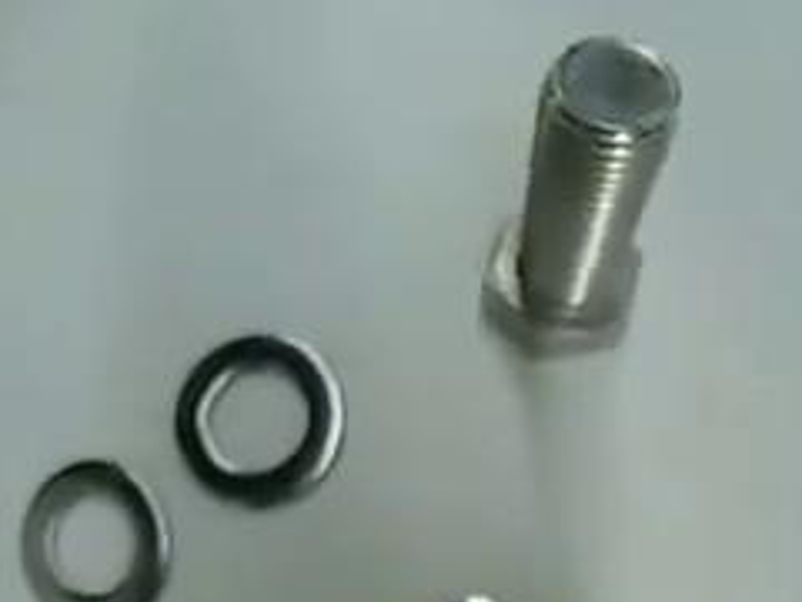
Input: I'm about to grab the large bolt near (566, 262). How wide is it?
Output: 1.8 cm
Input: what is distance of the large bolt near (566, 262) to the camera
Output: 12.0 cm
